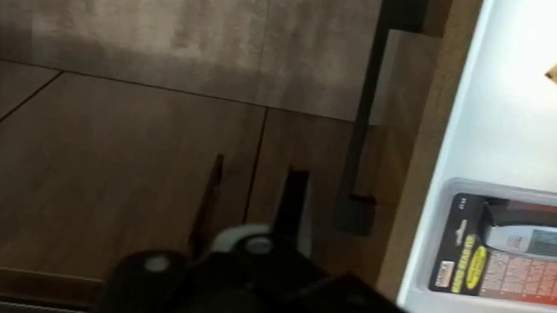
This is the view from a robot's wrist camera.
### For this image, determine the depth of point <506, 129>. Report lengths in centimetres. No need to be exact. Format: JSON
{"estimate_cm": 49}

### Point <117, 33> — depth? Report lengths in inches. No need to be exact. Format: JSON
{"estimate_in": 48}

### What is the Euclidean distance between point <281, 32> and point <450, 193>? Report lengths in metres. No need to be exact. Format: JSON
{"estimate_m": 0.75}

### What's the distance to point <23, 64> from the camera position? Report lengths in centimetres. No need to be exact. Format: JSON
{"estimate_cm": 120}

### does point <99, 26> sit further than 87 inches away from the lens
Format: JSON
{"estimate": false}

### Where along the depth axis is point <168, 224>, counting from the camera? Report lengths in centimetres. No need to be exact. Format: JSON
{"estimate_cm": 76}

